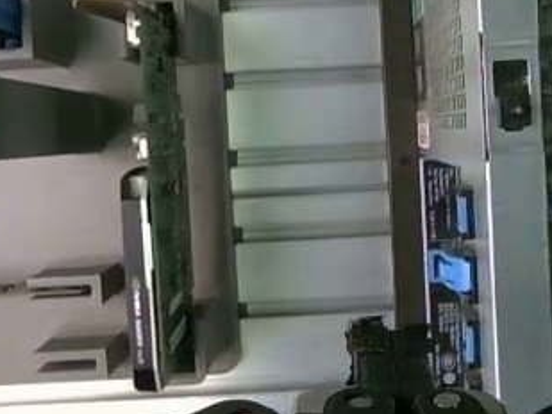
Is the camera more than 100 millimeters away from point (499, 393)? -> Yes.
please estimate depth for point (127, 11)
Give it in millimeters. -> It's about 277 millimeters away.
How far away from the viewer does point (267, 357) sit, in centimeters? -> About 37.6 centimeters from the camera.
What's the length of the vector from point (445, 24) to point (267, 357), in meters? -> I'd say 0.207 meters.
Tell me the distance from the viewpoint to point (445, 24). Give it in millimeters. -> Roughly 240 millimeters.
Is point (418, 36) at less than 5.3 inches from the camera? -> No.
